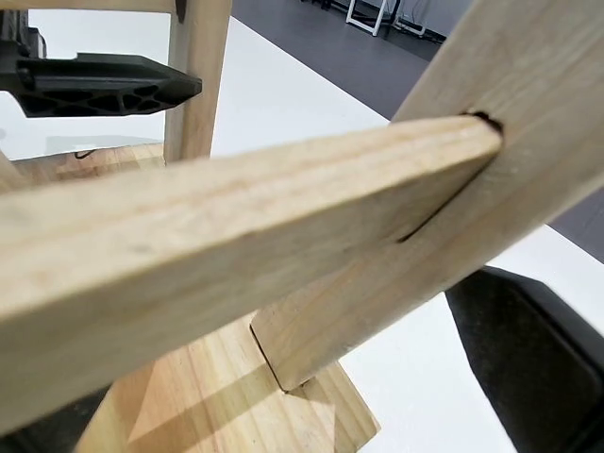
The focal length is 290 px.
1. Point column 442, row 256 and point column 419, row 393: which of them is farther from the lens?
Point column 419, row 393
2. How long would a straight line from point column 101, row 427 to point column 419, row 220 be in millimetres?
140 mm
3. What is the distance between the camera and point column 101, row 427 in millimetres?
113 mm
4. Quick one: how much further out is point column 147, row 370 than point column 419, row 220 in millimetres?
67 mm
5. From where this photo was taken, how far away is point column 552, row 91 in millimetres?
52 mm
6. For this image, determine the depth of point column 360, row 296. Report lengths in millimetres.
90 mm
